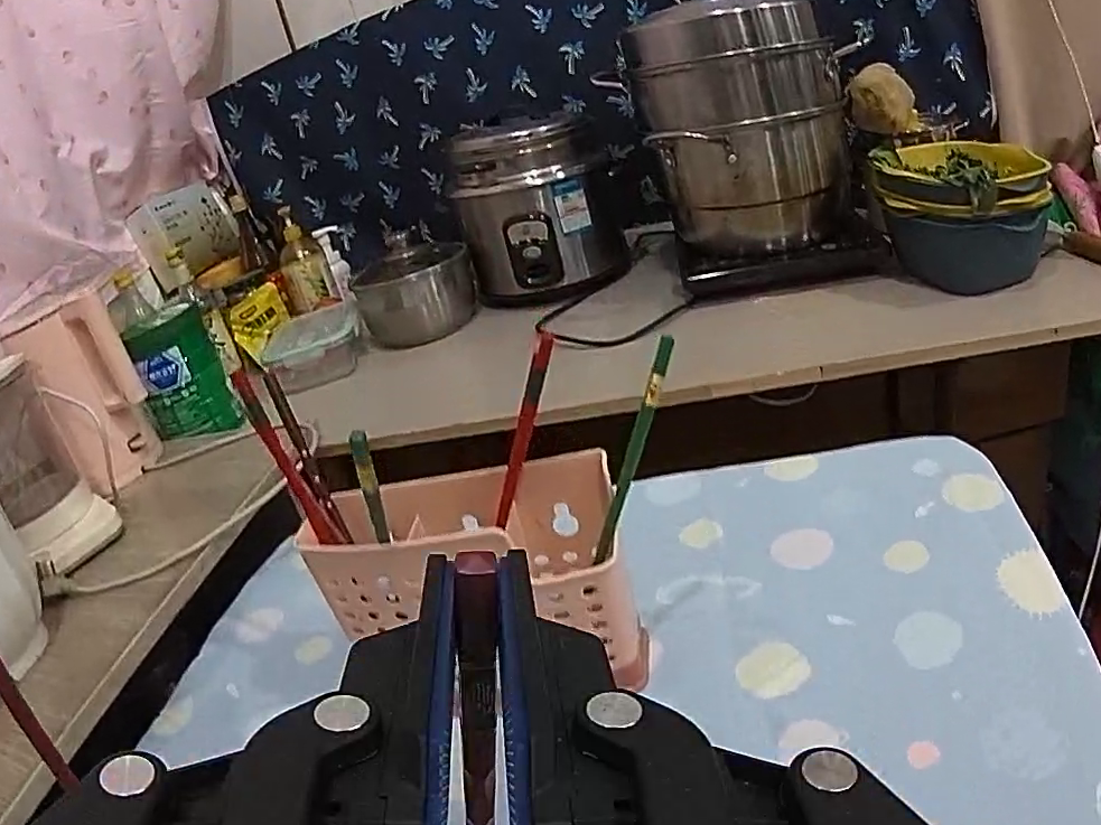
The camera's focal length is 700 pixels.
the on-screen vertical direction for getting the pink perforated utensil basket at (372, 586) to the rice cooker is up
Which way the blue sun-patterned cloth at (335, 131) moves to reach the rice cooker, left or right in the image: right.
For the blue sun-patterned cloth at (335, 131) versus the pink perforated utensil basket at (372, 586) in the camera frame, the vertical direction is up.
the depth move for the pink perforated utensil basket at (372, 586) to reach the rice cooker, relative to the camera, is farther
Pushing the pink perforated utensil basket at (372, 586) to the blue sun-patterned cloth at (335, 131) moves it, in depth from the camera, farther
